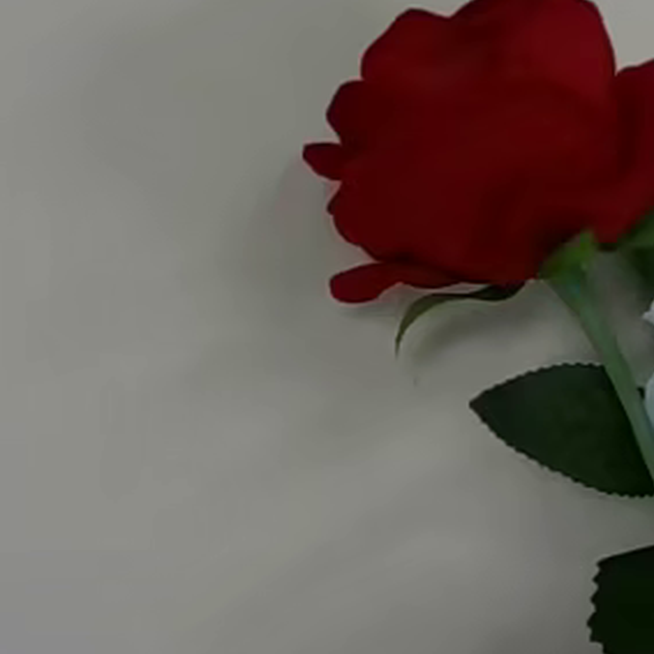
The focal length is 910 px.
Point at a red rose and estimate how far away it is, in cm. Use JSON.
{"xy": [511, 128], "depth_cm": 18.2}
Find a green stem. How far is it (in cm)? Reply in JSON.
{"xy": [629, 398], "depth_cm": 23.1}
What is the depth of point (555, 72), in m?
0.184
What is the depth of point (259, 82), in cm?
23.6
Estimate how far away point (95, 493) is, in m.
0.212
